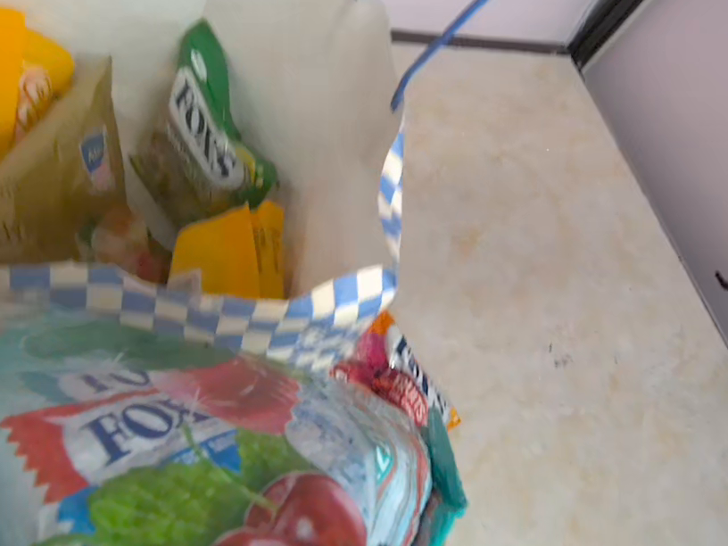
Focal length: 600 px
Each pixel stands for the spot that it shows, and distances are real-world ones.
* **pixel <273, 107>–pixel <75, 0> distance:** 14.3 cm
* **pixel <658, 82>–pixel <529, 338> distance:** 46.8 cm
* **pixel <357, 12>–pixel <289, 65> distance:** 7.6 cm
* **estimated depth of pixel <273, 107>:** 41.6 cm
